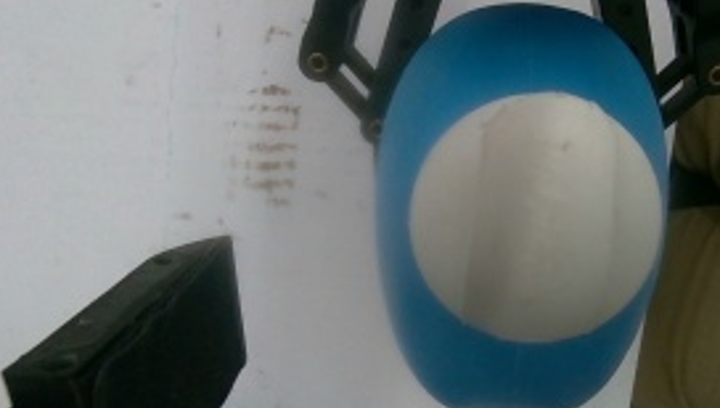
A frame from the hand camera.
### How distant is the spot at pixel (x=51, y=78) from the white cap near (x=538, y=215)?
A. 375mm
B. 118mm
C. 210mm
A. 375mm

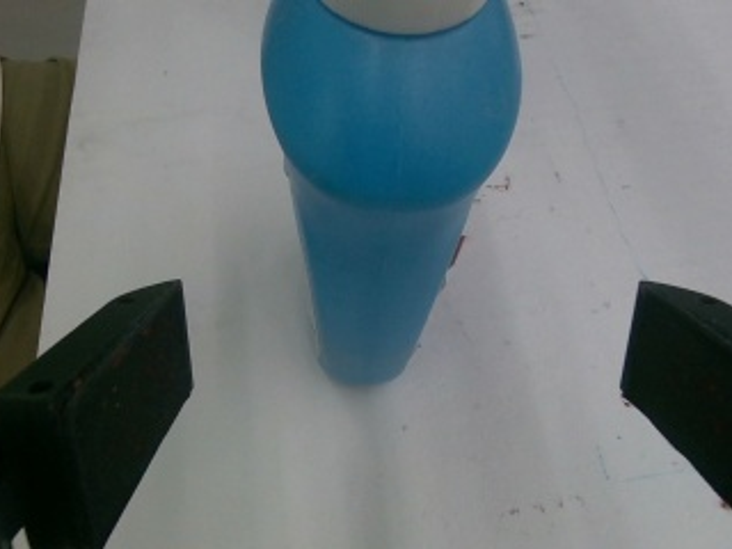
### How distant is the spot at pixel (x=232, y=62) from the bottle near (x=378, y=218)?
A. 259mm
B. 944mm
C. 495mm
A. 259mm

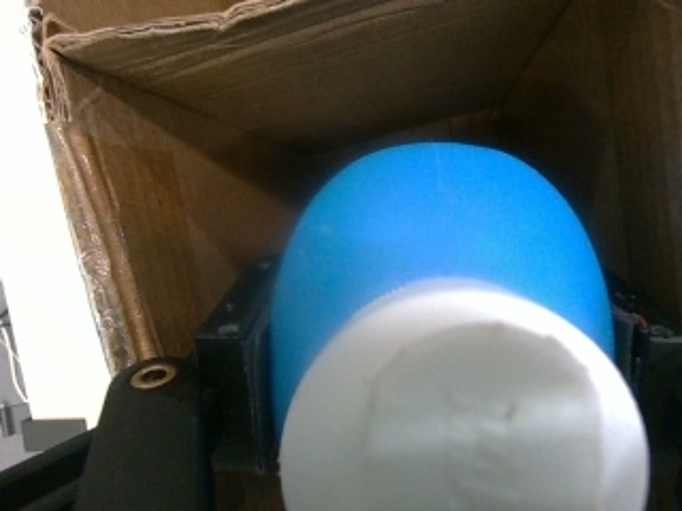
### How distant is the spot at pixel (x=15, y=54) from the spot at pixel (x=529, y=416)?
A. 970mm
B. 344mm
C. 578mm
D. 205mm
B. 344mm

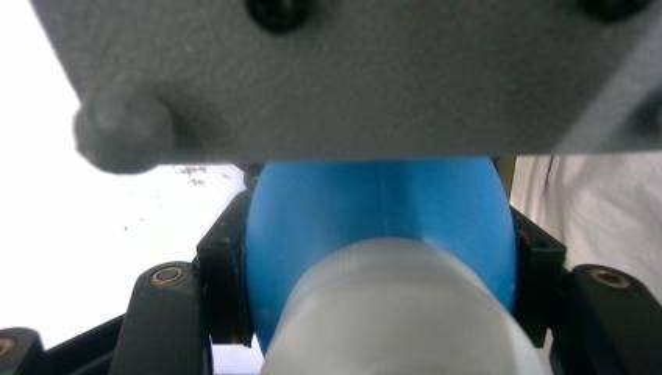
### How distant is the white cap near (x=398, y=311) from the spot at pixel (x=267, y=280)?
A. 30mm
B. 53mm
A. 30mm

